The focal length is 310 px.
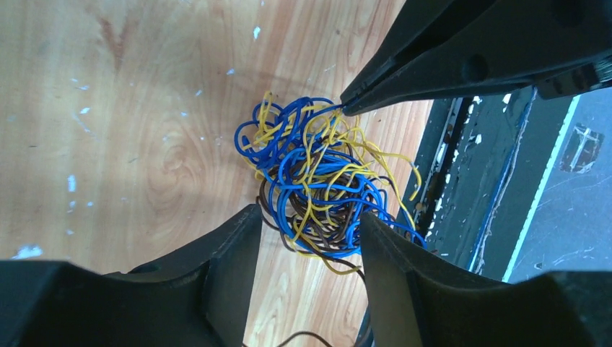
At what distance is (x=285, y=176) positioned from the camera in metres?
0.168

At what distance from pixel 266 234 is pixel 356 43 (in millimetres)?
137

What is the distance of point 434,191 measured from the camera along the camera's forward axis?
26.3 centimetres

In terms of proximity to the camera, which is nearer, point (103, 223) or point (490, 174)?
point (103, 223)

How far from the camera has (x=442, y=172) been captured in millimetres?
260

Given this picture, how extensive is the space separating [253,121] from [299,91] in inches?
1.32

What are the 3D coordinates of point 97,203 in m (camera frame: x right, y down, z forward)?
(-0.115, 0.014, 0.165)

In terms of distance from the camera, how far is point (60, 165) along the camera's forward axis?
0.154 m

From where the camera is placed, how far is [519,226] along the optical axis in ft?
1.004

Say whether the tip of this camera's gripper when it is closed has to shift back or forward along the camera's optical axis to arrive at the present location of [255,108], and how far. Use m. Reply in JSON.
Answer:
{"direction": "forward", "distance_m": 0.034}

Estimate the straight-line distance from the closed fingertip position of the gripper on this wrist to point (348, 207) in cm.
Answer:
2.8

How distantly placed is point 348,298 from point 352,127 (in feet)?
0.448

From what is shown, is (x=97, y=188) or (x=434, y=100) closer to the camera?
(x=97, y=188)

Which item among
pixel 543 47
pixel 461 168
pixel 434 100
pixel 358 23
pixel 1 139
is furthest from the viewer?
pixel 461 168

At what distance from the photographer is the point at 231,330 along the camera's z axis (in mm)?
95

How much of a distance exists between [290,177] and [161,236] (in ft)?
0.283

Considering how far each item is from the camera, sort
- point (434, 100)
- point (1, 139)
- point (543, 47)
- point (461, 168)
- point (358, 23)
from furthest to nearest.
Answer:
point (461, 168)
point (434, 100)
point (358, 23)
point (1, 139)
point (543, 47)

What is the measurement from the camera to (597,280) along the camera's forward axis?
0.034 m

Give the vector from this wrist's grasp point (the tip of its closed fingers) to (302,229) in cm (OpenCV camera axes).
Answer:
(-0.4, 1.0, 2.0)

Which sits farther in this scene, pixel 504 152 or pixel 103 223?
pixel 504 152

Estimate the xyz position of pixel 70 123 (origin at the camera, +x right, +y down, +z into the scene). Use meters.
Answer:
(-0.119, -0.026, 0.152)

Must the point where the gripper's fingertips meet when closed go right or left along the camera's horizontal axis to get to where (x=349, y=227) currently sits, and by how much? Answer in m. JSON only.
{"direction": "right", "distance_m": 0.021}

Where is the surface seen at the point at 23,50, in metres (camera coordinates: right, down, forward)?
(-0.130, -0.056, 0.139)

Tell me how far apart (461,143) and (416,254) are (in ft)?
0.641

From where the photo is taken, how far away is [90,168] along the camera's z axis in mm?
160

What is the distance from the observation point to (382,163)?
0.217 m
